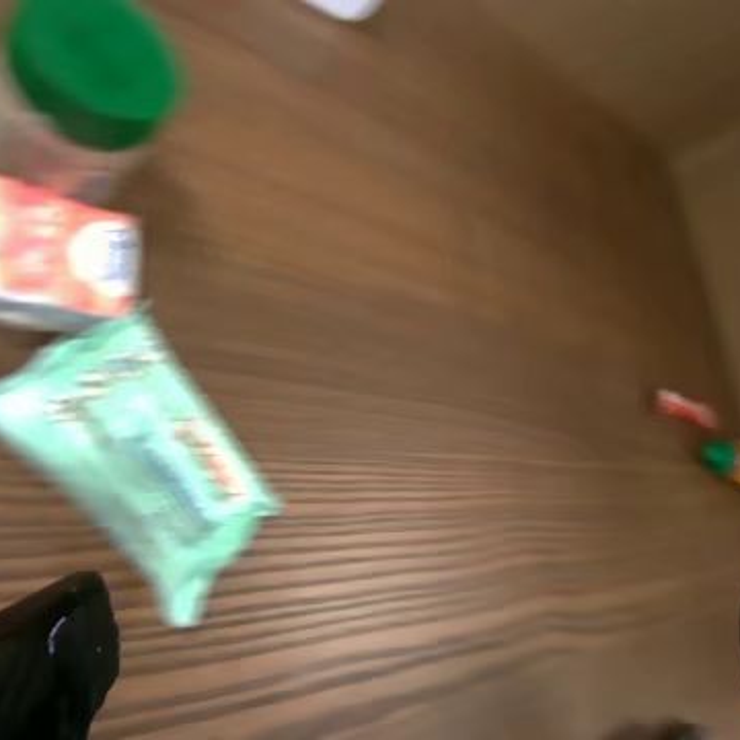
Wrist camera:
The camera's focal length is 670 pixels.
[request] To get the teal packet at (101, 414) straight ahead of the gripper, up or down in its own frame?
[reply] down
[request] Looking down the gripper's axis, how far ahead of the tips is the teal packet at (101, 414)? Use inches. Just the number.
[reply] 6.6
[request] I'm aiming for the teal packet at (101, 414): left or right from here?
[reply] left
